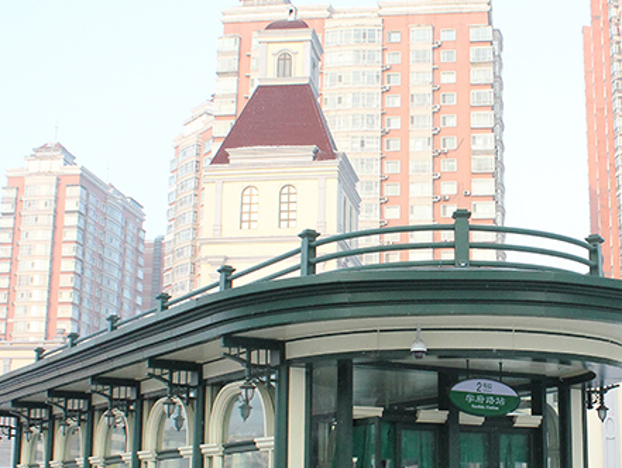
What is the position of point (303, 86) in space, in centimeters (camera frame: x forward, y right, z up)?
(4594, -28, 634)

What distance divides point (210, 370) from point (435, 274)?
473 cm

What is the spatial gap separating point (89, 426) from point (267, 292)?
9187mm

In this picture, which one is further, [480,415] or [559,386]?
[559,386]

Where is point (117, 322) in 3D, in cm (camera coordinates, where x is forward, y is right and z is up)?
(1829, -327, -151)

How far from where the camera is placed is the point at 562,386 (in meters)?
15.9

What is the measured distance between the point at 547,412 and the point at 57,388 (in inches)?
381

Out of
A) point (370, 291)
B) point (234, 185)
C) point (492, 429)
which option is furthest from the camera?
point (234, 185)

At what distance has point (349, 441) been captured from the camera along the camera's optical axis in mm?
13367

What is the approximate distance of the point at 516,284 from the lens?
11789 millimetres

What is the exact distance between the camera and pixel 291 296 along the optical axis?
12395mm

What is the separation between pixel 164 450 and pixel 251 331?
14.6 ft

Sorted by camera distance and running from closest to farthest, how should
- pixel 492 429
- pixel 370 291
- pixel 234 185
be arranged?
pixel 370 291, pixel 492 429, pixel 234 185

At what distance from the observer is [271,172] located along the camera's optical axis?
141ft

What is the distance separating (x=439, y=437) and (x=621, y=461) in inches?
967

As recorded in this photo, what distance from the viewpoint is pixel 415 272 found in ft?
38.7

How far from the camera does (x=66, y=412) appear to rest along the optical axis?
20.8 meters

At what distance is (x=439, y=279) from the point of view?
1184cm

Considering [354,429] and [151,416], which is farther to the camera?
[151,416]

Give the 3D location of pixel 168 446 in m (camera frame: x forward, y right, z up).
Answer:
(16.65, -2.21, -3.32)

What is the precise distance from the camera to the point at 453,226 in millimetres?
12053

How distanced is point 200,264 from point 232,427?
29344 millimetres
